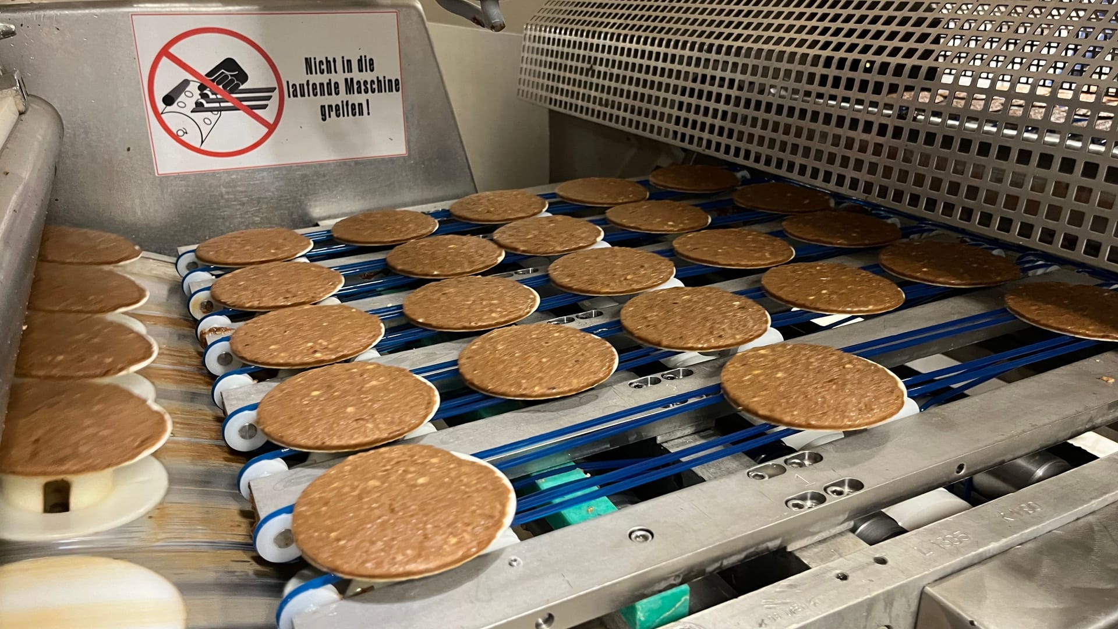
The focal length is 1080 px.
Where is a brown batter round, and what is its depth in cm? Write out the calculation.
Position in the image: (402, 513)
Edges: (292, 529), (516, 499)
Size in the image = √((516 - 292)² + (529 - 499)²) = 226 px
Real size ≈ 9.0 cm
Depth = focal length × real size / size in the image = 1080 × 9.0 / 226 = 43.0 cm
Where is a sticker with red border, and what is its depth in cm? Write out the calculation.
Position in the image: (271, 88)
Edges: (141, 91), (403, 86)
Size in the image = √((403 - 141)² + (91 - 86)²) = 262 px
Real size ≈ 20.0 cm
Depth = focal length × real size / size in the image = 1080 × 20.0 / 262 = 82.4 cm
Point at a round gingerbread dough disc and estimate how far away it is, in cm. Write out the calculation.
Position in the image: (812, 387)
Edges: (722, 376), (904, 399)
Size in the image = √((904 - 722)² + (399 - 376)²) = 183 px
Real size ≈ 8.8 cm
Depth = focal length × real size / size in the image = 1080 × 8.8 / 183 = 51.9 cm
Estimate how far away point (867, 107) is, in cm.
70.6
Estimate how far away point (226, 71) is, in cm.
81.1
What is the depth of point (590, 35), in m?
0.96
